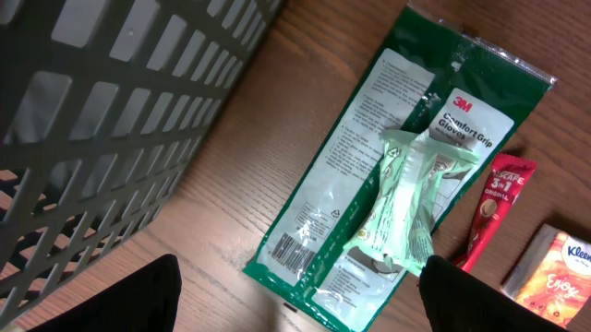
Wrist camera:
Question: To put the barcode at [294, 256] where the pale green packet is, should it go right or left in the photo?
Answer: right

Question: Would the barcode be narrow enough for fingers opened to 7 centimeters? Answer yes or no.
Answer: yes

